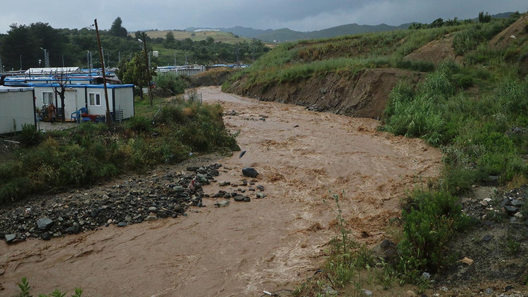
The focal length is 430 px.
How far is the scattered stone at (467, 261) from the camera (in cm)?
835.2
